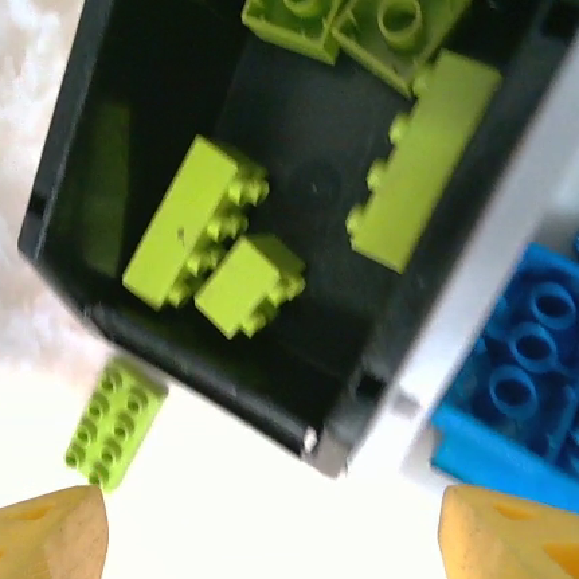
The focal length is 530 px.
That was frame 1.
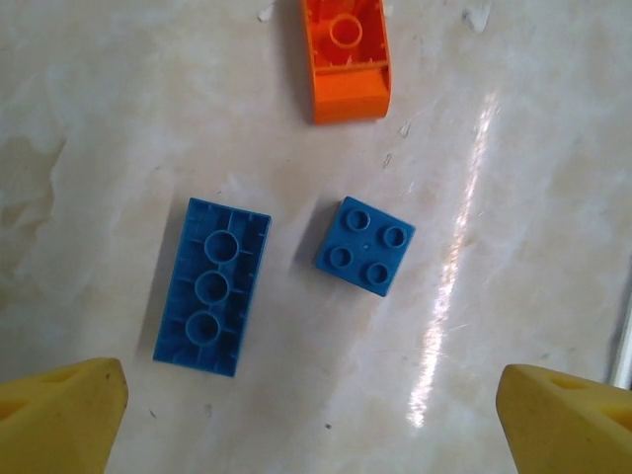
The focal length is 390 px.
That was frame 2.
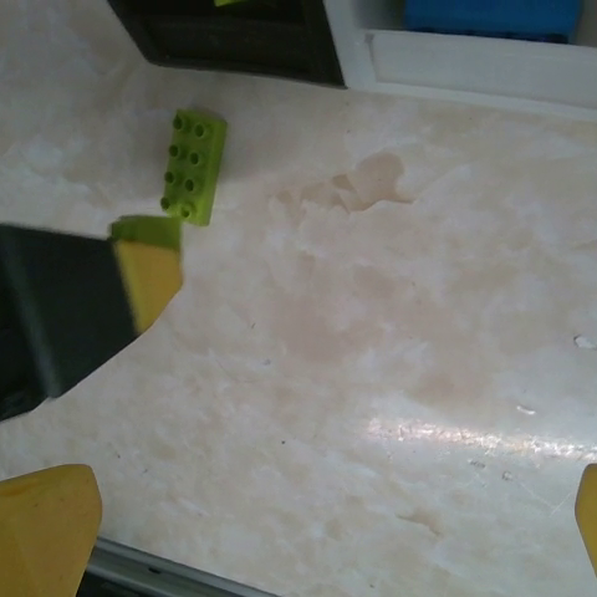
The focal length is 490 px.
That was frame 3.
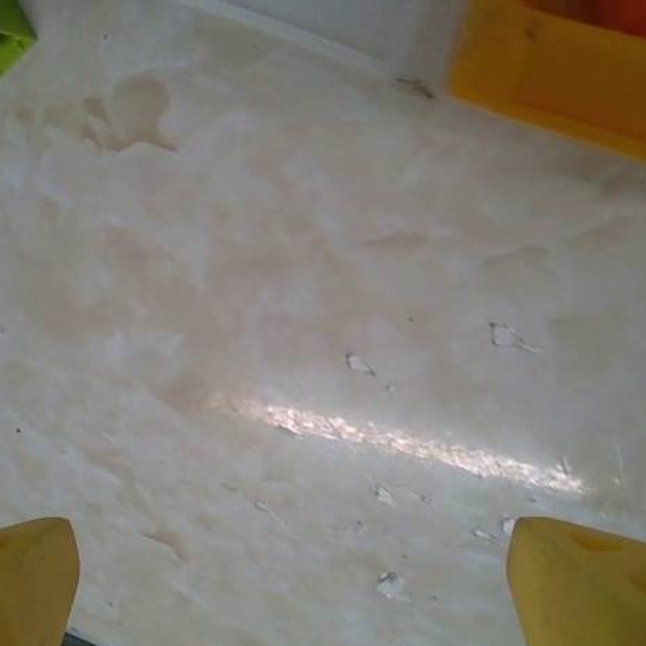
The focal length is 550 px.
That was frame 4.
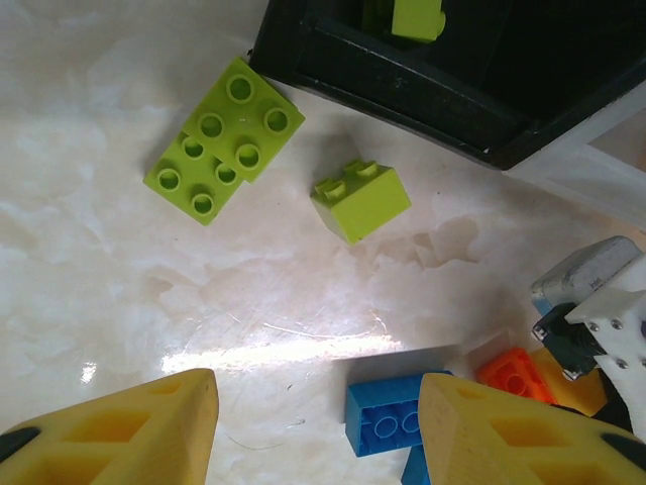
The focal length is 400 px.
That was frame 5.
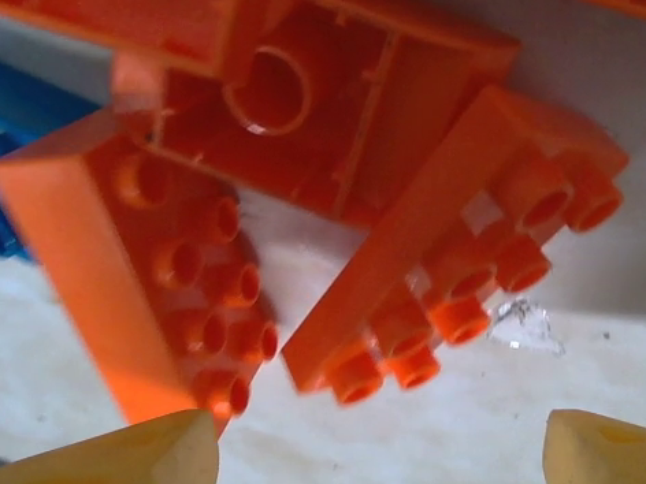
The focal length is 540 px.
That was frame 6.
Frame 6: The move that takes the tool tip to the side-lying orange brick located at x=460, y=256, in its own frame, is one centimetre right, four centimetres up and zero centimetres back.
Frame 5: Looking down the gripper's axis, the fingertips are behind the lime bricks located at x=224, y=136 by seven centimetres.
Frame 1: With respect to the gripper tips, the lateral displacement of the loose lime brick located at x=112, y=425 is eight centimetres left.
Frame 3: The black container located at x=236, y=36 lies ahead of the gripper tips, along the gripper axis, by nineteen centimetres.
